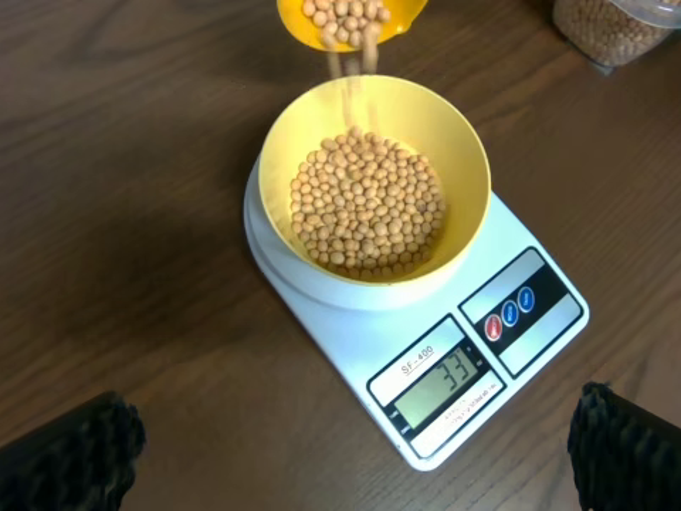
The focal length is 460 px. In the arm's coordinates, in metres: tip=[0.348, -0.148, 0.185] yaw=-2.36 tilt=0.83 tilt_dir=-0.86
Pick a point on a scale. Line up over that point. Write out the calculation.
Scale: pixel (525, 304)
Where the gripper would land: (329, 427)
Offset right in the picture ≈ 0.120 m
Offset up in the picture ≈ 0.074 m
Picture right, in the arm's axes = (cos(yaw), sin(yaw)) = (cos(-2.36), sin(-2.36)) = (-0.710, -0.704)
Picture up, in the arm's axes = (-sin(yaw), cos(yaw)) = (0.704, -0.710)
Move = offset right × picture right + offset up × picture up = 0.120 × (-0.710, -0.704) + 0.074 × (0.704, -0.710) = (-0.033, -0.137) m
Goal = tip + move = (0.348, -0.148) + (-0.033, -0.137) = (0.315, -0.285) m
Length of the move = √((-0.033)² + (-0.137)²) = 0.141 m
Lined up before moving (within 0.02 m)? 0.141 ≥ 0.02, so no
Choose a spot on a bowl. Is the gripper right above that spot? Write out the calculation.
Bowl: pixel (468, 158)
Where the gripper would land: (329, 427)
Offset right in the picture ≈ 0.070 m
Offset up in the picture ≈ 0.140 m
Picture right, in the arm's axes = (cos(yaw), sin(yaw)) = (cos(-2.36), sin(-2.36)) = (-0.710, -0.704)
Picture up, in the arm's axes = (-sin(yaw), cos(yaw)) = (0.704, -0.710)
Move = offset right × picture right + offset up × picture up = 0.070 × (-0.710, -0.704) + 0.140 × (0.704, -0.710) = (0.049, -0.149) m
Goal = tip + move = (0.348, -0.148) + (0.049, -0.149) = (0.397, -0.297) m
Length of the move = √(0.049² + (-0.149)²) = 0.157 m
Lined up (within 0.02 m)? 0.157 ≥ 0.02, so no
